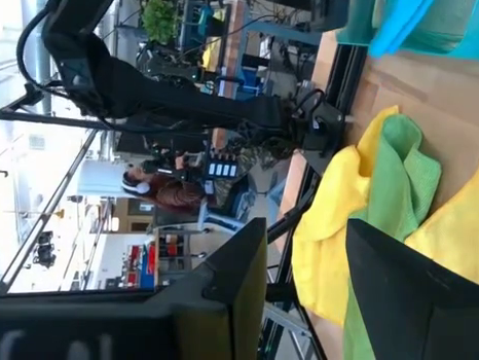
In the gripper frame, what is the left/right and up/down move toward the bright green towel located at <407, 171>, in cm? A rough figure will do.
right: 14 cm, then down: 9 cm

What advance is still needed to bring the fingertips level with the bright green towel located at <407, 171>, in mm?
291 mm

